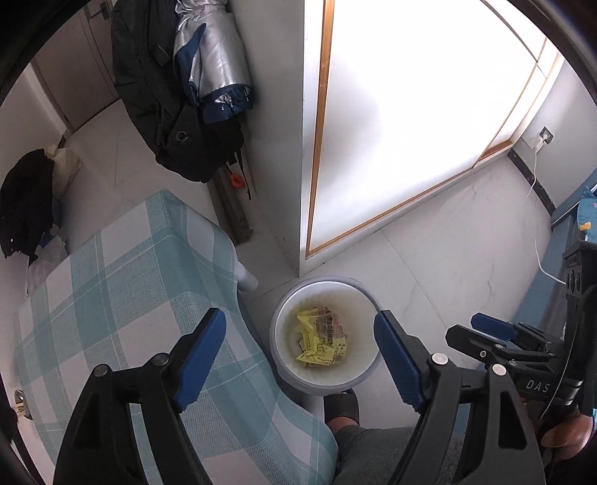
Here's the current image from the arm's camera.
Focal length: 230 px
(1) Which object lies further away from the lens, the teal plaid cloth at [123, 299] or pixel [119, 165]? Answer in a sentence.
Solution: Checking the teal plaid cloth at [123, 299] against pixel [119, 165], the farther from the camera turns out to be pixel [119, 165].
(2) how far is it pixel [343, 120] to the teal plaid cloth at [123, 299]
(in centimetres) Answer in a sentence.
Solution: The distance of pixel [343, 120] from the teal plaid cloth at [123, 299] is about 28.8 centimetres.
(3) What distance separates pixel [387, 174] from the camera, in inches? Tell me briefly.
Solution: Pixel [387, 174] sits 14.6 inches from the camera.
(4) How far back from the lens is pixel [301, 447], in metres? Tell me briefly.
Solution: The distance from the camera to pixel [301, 447] is 0.193 metres.
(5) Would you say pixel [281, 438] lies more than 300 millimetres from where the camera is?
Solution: nope
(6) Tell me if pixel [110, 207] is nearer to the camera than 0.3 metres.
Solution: nope
